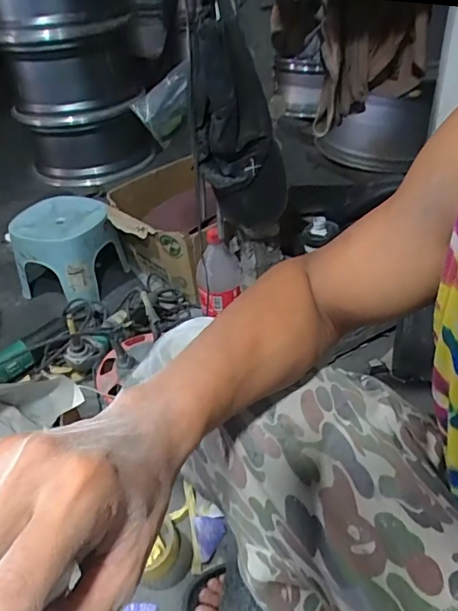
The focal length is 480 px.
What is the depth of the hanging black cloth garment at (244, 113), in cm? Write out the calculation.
Endpoints: (203, 22), (260, 228)
Actual span: about 28.6 cm
Span in the image = sqrt((260 - 203)^2 + (228 - 22)^2) = 214 px
Depth = focal length * actual span / span in the image = 480 * 28.6 / 214 = 64.1 cm
